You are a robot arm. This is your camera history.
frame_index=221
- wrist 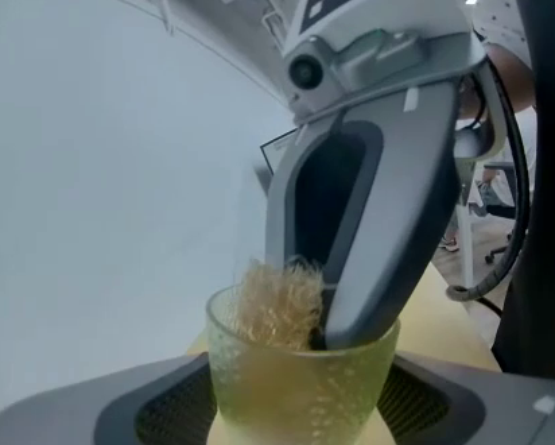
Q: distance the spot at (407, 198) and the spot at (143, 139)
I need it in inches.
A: 30.7 inches.
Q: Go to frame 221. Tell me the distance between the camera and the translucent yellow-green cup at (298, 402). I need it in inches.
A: 1.5 inches.
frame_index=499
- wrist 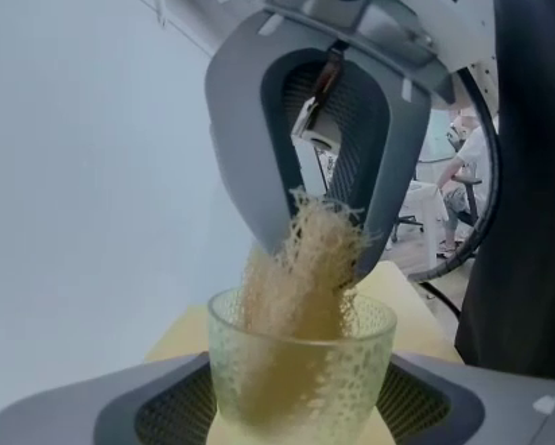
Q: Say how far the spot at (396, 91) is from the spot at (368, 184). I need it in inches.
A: 1.6 inches.
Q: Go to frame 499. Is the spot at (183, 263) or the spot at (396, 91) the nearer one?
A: The spot at (396, 91).
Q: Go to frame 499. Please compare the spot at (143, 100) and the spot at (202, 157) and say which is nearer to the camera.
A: The spot at (143, 100).
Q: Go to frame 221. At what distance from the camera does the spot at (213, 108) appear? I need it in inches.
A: 42.9 inches.
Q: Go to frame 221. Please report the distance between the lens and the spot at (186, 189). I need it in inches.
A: 28.2 inches.
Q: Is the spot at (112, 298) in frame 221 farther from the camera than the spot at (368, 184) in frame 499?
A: Yes.
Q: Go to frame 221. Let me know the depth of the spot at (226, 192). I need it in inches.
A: 36.9 inches.
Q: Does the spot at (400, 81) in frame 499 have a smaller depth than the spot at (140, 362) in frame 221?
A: Yes.
